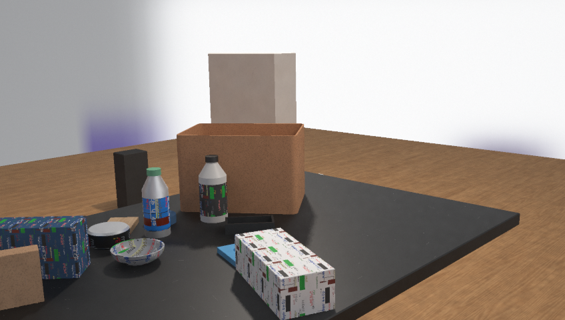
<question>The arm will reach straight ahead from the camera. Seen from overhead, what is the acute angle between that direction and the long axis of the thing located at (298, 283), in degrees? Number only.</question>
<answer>23</answer>
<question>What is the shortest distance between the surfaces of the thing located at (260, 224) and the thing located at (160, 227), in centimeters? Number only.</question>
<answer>11.8</answer>
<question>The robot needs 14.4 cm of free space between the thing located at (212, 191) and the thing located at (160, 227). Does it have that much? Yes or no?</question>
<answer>No</answer>
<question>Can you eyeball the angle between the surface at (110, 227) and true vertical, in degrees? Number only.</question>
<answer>90</answer>
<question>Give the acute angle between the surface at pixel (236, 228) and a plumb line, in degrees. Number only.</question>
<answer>0</answer>
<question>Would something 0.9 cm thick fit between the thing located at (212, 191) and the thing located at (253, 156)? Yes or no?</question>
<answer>Yes</answer>
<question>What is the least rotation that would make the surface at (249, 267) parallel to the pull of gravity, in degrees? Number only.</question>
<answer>0</answer>
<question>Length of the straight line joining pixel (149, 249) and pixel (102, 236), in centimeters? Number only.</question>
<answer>10.0</answer>
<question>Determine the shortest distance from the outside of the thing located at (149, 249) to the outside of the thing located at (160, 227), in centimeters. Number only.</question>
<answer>7.3</answer>
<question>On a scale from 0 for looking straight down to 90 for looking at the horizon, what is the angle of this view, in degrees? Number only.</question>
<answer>78</answer>
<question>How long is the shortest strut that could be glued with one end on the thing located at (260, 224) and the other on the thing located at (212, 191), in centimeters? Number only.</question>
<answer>3.7</answer>
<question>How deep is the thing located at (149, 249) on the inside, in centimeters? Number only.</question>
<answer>2.4</answer>
